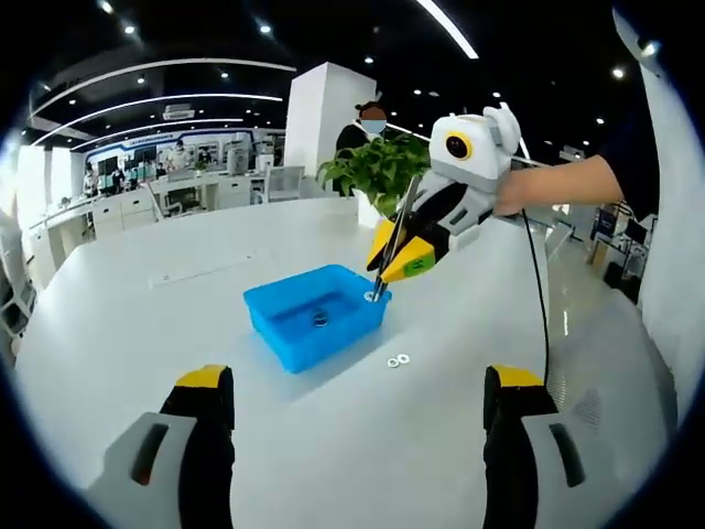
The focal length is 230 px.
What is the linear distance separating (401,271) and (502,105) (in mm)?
4612

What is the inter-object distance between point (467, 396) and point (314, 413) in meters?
0.17

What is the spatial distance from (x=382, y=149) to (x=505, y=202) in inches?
23.08

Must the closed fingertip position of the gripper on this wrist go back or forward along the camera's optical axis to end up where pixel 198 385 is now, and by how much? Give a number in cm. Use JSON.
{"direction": "back", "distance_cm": 4.6}

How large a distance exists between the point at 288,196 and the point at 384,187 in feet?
7.03

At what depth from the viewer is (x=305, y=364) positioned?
0.773 ft

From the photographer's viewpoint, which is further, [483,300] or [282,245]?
[282,245]

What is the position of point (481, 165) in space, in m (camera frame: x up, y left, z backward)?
(0.086, -0.109, -0.168)

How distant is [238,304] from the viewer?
1.079 feet

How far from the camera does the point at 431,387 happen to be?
0.753ft

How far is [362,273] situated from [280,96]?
5268 mm

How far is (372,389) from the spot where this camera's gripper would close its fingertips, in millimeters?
134

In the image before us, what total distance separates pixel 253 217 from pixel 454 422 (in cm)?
86.5

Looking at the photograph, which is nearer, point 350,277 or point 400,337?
point 400,337

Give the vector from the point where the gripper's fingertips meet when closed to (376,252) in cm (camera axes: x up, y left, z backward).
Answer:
(6.9, -1.3, -8.4)

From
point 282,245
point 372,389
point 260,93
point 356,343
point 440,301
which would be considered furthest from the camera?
point 260,93

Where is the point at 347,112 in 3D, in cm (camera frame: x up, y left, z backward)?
(230.7, 14.4, -298.4)

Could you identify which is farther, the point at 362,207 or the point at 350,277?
the point at 362,207

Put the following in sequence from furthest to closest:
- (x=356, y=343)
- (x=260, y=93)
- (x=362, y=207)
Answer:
1. (x=260, y=93)
2. (x=362, y=207)
3. (x=356, y=343)

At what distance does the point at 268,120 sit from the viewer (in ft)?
15.74

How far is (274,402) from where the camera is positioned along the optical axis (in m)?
0.19

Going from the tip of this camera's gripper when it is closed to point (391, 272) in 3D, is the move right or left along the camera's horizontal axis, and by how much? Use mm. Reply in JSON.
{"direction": "right", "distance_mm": 24}

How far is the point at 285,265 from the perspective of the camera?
1.561 feet

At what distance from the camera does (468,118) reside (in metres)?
0.16

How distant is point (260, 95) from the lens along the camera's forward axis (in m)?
3.74

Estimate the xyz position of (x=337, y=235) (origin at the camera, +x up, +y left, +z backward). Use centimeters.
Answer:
(9.0, 5.8, -69.2)

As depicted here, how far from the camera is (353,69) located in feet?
9.18
